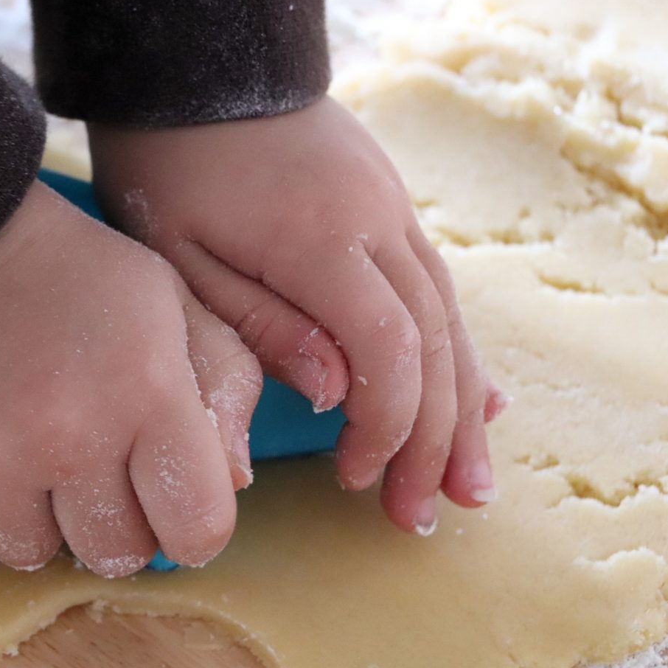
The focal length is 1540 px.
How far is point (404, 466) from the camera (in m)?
0.29
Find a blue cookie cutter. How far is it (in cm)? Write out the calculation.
Pixel: (276, 401)
Edges: (46, 170), (300, 456)
Apparent size = √((300 − 46)² + (456 − 170)²) = 383 px
Actual size ≈ 7.5 cm
Distance = focal length × actual size ÷ apparent size = 1540 × 7.5 ÷ 383 = 30.2 cm
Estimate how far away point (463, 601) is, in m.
0.29
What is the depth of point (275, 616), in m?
0.28
